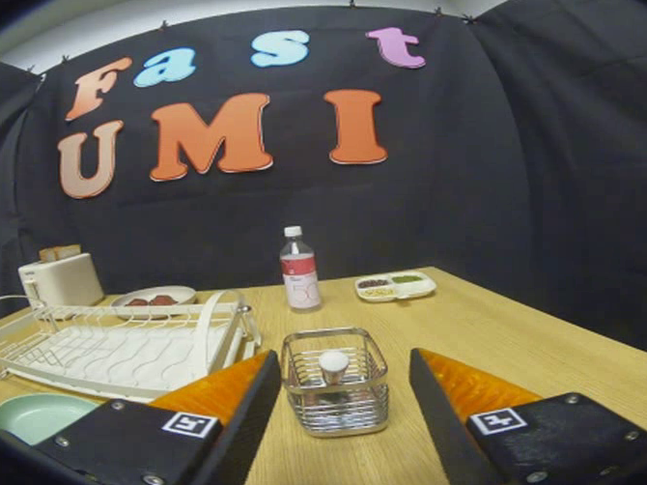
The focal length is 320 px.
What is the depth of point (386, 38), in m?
0.767
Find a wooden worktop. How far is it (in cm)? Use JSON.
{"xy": [559, 339], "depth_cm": 31.2}
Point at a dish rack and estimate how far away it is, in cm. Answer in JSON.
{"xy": [113, 348], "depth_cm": 36.2}
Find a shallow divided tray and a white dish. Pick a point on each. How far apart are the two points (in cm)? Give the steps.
Shallow divided tray: at (394, 284), depth ≈ 62.7 cm
White dish: at (154, 299), depth ≈ 62.1 cm
Gap in the image plane ≈ 52.9 cm
Depth gap = 62.7 − 62.1 = 0.6 cm
Straight-line distance = √(gap in the image plane² + depth gap²) = √(52.9² + 0.6²) = 52.9 cm
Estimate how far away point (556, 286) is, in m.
0.748
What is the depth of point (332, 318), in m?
0.506
